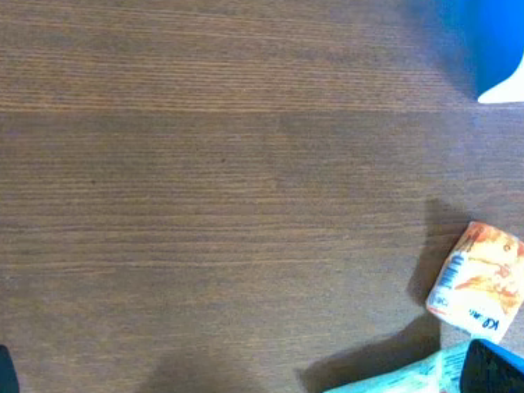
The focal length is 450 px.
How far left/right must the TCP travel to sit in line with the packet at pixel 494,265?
17.9 cm right.
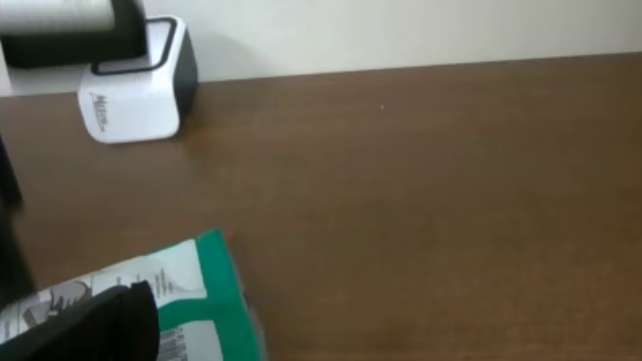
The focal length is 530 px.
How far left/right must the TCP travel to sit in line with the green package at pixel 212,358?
9.8 cm left.
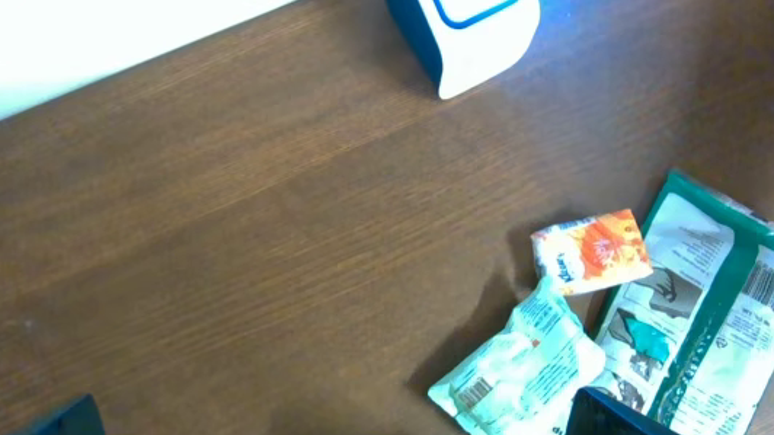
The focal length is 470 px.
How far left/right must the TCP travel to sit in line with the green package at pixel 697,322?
27.9 cm right.
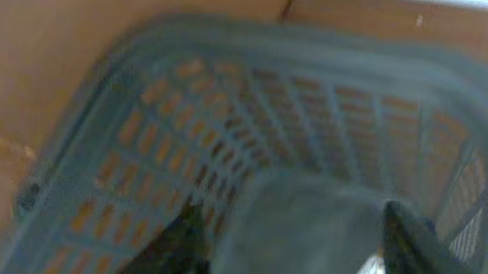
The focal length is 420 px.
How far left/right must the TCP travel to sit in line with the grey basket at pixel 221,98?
7.1 cm left.
